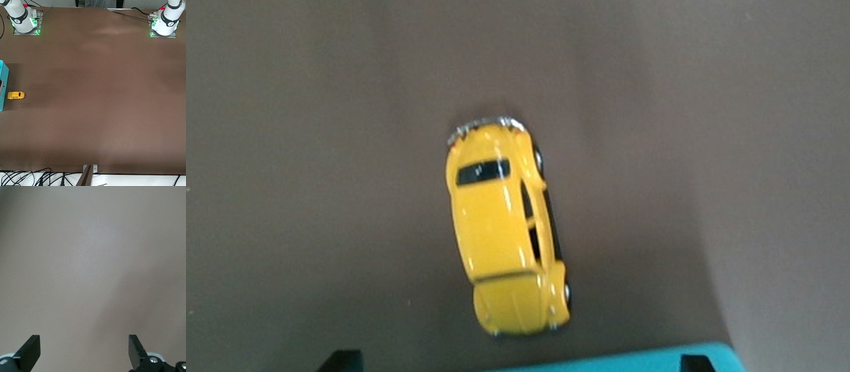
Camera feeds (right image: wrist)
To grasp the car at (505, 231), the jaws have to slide left.
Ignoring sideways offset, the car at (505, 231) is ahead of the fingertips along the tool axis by 8.6 centimeters.
